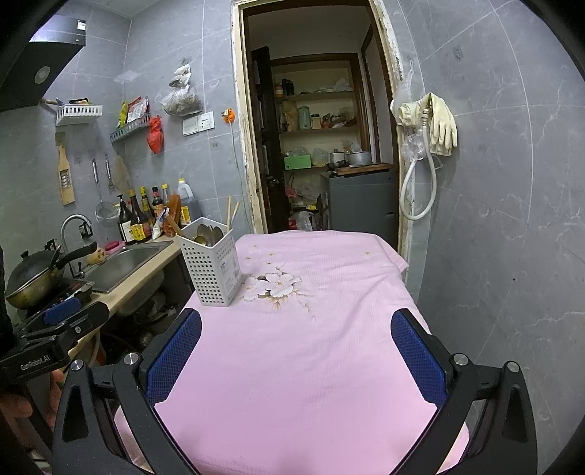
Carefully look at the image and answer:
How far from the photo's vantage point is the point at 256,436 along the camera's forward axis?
19.0 centimetres

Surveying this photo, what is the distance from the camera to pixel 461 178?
612mm

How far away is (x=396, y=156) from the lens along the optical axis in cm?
94.1

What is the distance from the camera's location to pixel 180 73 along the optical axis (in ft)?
2.365

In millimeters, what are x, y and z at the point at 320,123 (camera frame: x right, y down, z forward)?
(261, -1231, 1993)

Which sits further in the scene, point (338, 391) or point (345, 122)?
point (345, 122)

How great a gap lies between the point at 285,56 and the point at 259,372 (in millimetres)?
2493

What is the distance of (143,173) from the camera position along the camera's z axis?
39.44 inches

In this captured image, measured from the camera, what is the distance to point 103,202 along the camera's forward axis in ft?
2.744

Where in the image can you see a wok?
(33, 278)

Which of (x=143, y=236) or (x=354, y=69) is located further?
(x=354, y=69)

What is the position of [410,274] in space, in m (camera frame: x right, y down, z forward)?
(0.620, 0.151, 1.077)

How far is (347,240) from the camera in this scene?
2.233ft

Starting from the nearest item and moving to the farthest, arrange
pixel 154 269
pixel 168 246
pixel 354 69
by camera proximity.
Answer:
pixel 154 269
pixel 168 246
pixel 354 69

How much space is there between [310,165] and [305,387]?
2.015m

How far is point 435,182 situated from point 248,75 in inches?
38.71

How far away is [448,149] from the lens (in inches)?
24.66

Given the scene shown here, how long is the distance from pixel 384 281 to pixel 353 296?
82 millimetres
